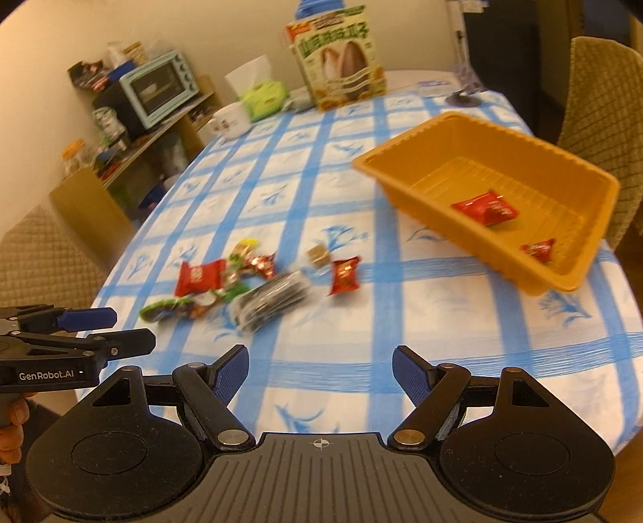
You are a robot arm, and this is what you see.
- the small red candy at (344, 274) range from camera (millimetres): 293
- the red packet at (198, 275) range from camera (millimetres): 346
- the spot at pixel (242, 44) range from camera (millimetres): 1095
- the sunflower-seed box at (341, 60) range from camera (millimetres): 564
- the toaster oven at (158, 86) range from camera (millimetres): 1063
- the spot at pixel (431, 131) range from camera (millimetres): 360
